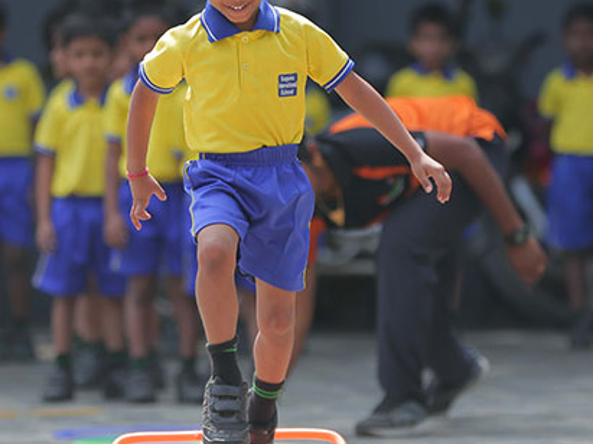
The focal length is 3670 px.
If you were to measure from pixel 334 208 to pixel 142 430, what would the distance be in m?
1.30

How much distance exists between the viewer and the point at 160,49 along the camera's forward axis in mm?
8648

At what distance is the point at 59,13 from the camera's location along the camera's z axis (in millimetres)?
18152

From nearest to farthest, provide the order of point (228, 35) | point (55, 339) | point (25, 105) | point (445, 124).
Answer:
point (228, 35)
point (445, 124)
point (55, 339)
point (25, 105)

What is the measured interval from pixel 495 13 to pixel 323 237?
3.72 metres

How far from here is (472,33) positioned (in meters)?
22.2

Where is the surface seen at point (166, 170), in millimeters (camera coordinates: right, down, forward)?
(-541, -214, 15297)

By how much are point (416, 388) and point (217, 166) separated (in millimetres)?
4322

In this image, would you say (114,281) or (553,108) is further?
(553,108)

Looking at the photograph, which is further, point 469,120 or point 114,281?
point 114,281

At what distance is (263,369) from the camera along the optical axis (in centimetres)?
890

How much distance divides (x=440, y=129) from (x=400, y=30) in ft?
31.3

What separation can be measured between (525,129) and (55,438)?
8.00 meters

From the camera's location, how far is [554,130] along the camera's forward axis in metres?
19.8

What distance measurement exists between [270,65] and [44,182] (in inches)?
286

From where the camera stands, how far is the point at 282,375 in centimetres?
895

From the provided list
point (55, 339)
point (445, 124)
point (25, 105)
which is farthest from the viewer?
point (25, 105)

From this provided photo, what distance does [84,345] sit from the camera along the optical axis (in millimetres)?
16842

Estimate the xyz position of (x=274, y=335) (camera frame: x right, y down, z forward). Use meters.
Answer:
(-0.05, 0.27, 8.86)

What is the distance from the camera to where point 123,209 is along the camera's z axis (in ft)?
50.0

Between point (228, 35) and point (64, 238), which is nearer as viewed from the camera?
point (228, 35)

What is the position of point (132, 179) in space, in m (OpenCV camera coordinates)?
(-0.39, -0.10, 8.82)

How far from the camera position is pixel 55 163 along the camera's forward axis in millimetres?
16059
